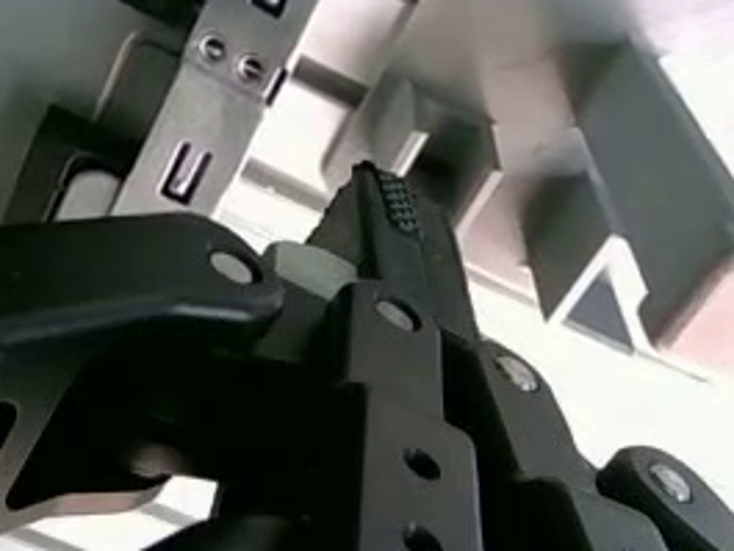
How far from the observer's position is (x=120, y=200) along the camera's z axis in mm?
191

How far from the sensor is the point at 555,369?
0.416 m

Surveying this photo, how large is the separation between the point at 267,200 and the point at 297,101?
0.126 feet

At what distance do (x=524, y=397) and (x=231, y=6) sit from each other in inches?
3.31

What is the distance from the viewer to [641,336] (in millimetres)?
406

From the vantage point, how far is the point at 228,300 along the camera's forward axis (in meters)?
0.111

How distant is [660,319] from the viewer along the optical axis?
0.789 feet

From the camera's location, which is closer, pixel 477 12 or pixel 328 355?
pixel 328 355

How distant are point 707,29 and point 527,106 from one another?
0.059 meters

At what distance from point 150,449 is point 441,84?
0.850 feet

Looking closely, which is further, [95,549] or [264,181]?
[95,549]

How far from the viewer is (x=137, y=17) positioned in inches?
7.41

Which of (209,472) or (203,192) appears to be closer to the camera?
(209,472)

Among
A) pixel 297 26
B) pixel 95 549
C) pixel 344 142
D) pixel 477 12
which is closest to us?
pixel 297 26

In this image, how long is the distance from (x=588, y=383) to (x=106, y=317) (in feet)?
1.112

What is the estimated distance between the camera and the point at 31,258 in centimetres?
10.1

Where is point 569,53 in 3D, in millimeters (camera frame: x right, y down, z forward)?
(63, -69, 350)

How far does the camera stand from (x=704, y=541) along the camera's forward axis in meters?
0.112

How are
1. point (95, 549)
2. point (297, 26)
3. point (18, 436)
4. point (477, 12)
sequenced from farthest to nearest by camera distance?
1. point (95, 549)
2. point (477, 12)
3. point (297, 26)
4. point (18, 436)

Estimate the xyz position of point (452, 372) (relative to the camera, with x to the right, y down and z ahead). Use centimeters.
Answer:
(1.0, 1.1, 13.0)

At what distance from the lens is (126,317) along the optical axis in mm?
102

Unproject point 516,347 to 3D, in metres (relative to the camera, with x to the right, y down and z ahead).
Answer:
(0.055, 0.027, 0.410)

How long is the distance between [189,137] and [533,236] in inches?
8.48
